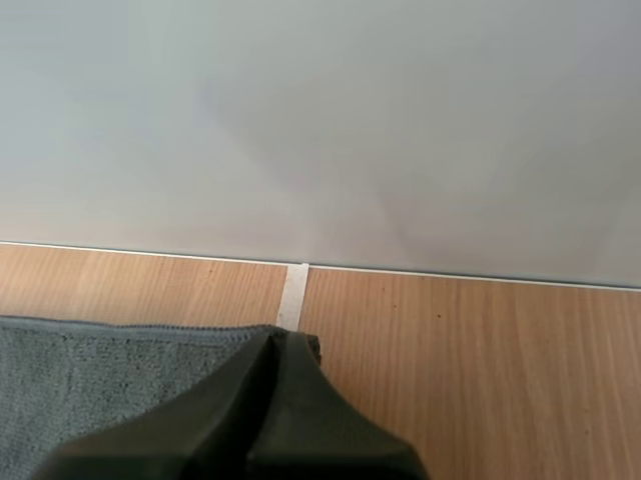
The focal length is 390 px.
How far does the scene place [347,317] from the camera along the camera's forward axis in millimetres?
189

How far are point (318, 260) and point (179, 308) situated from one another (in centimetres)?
8.2

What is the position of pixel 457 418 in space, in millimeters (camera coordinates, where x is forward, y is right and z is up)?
(161, 55, -73)

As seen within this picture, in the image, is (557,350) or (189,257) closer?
(557,350)

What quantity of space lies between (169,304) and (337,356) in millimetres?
100

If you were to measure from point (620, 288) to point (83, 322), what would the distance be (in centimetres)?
27.1

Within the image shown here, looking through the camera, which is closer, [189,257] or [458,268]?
[458,268]

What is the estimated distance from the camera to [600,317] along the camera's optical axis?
16.2cm

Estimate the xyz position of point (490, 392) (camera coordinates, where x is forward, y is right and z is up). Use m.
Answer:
(0.162, 0.069, -0.063)

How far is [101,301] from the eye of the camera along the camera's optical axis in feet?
0.746

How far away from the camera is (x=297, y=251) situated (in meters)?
0.203

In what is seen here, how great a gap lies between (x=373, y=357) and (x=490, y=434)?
0.056 meters

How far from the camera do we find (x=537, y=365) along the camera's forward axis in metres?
0.161

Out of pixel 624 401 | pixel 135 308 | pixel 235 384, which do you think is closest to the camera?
pixel 235 384

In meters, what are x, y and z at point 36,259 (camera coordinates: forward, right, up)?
(0.254, -0.190, -0.011)

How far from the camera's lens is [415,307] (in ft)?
0.600

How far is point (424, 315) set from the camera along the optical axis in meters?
0.181

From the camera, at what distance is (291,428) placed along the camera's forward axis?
6.2 cm

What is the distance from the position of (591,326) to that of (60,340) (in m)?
0.268

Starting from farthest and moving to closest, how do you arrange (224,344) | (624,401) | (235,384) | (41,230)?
(41,230), (224,344), (624,401), (235,384)

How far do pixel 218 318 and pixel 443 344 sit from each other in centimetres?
11.4

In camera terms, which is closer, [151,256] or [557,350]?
[557,350]

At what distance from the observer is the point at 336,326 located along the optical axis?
0.189 metres
